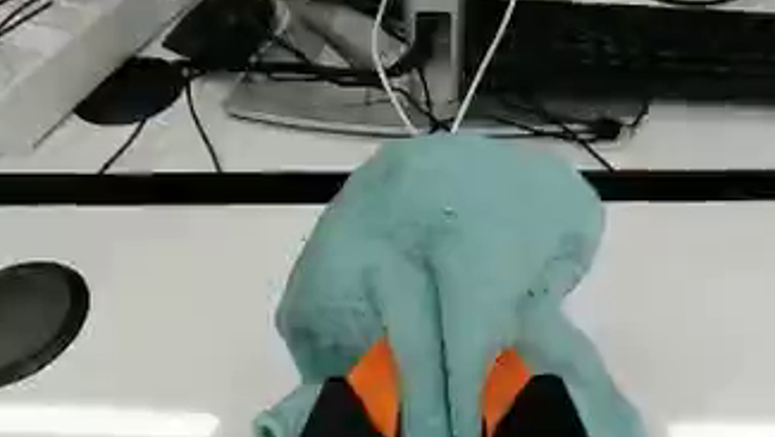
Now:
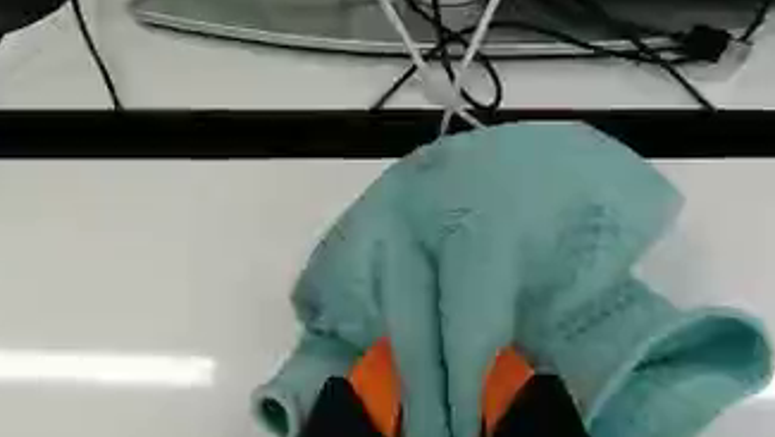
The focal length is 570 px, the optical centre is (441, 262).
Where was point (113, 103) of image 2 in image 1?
[216, 169]
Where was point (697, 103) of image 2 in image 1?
[603, 166]
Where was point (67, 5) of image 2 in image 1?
[181, 103]
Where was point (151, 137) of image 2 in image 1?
[241, 190]
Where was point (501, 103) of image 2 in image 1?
hidden
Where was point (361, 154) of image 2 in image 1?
hidden
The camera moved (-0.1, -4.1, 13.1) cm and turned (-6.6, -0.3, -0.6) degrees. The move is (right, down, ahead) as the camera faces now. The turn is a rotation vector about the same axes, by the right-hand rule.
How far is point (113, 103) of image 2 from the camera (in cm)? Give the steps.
In image 1: (216, 169)
Lens distortion: small
With the camera's turn undone = (216, 169) rotated by (6.6, 0.3, 0.6) degrees = (215, 98)
Parallax in x = 215 - 113 = 102 px
Pixels from centre = 215 - 441 = -226 px
Depth = (focal length * move right - pixels from centre * move ahead) / parallax = (570 * (-0.1) - (-226) * 13.1) / 102 = (-57 - (-2960.6)) / 102 = 2903.6 / 102 = 28.5 cm
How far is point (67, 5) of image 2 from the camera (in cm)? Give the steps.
In image 1: (181, 103)
Lens distortion: small
With the camera's turn undone = (181, 103) rotated by (6.6, 0.3, 0.6) degrees = (176, 27)
Parallax in x = 176 - 67 = 109 px
Pixels from centre = 176 - 441 = -265 px
Depth = (focal length * move right - pixels from centre * move ahead) / parallax = (570 * (-0.1) - (-265) * 13.1) / 109 = (-57 - (-3471.5)) / 109 = 3414.5 / 109 = 31.3 cm
